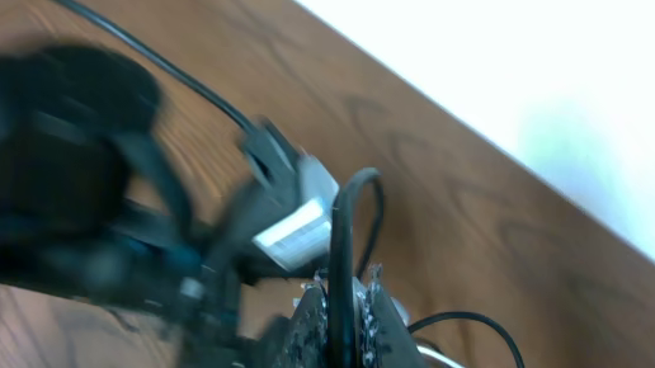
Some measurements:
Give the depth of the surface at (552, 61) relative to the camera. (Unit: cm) 46.9
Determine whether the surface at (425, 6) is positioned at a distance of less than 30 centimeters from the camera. no
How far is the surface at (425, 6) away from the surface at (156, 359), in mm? 551
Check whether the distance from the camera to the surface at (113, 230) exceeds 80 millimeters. yes
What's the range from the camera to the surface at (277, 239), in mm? 216
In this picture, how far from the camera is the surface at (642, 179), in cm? 48.2
